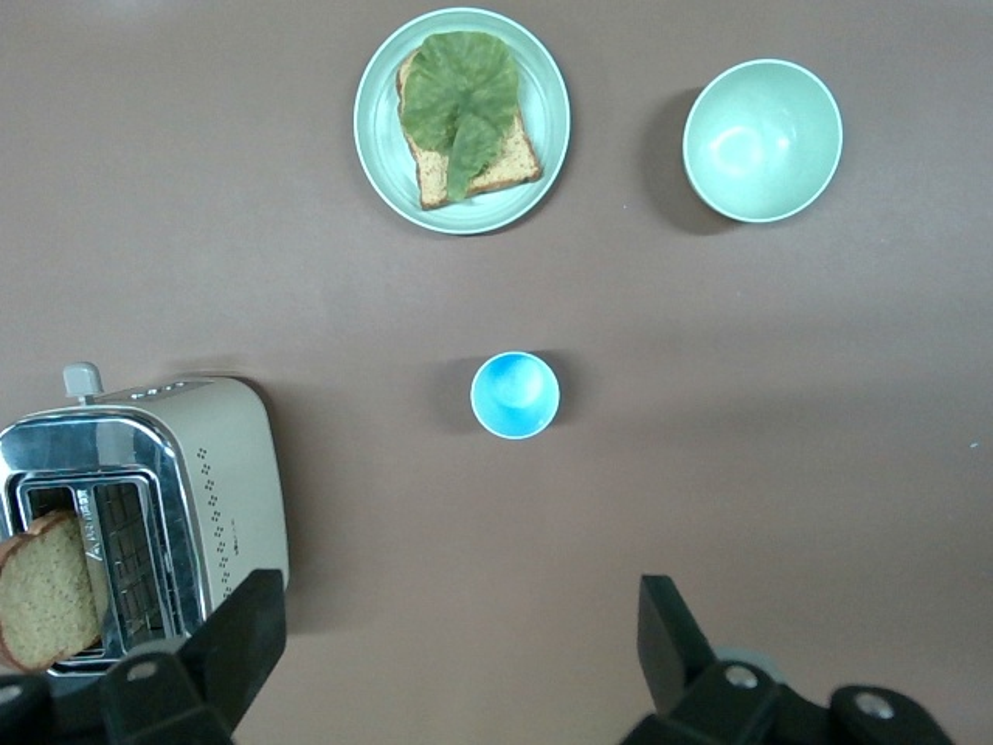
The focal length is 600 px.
width of the blue cup seen at (515,387) in scene: 3.3in
